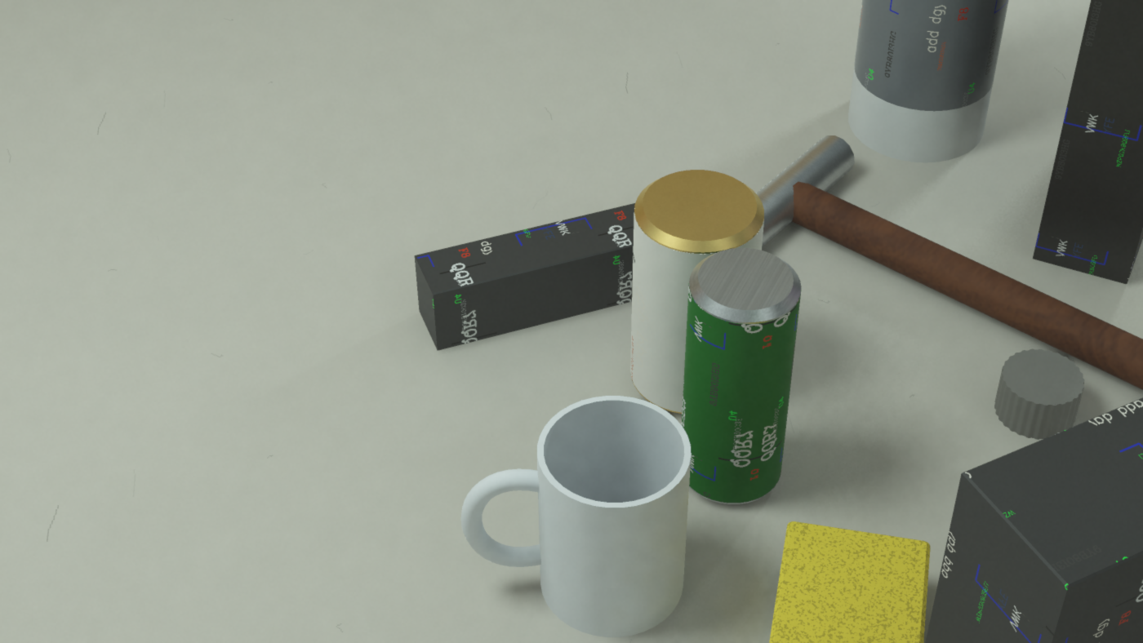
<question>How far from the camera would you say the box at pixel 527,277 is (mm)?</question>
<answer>The camera is separated from the box at pixel 527,277 by 972mm.</answer>
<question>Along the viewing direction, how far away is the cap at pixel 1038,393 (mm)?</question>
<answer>The cap at pixel 1038,393 sits 921mm from the camera.</answer>
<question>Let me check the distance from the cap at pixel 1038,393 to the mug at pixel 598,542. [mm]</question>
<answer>The segment joining the cap at pixel 1038,393 and the mug at pixel 598,542 has a length of 274mm.</answer>
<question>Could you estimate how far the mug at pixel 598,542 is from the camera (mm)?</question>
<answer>The camera's distance to the mug at pixel 598,542 comes out to 791mm.</answer>
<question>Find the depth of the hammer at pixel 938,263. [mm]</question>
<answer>From where the picture was taken, the hammer at pixel 938,263 is about 1003mm away.</answer>
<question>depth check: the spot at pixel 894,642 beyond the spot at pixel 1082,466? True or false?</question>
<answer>True</answer>
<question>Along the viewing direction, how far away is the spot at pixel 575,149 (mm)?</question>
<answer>In camera coordinates, the spot at pixel 575,149 has a depth of 1124mm.</answer>
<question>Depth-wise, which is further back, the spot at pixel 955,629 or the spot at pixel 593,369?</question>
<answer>Of the spot at pixel 955,629 and the spot at pixel 593,369, the camera is farther from the spot at pixel 593,369.</answer>
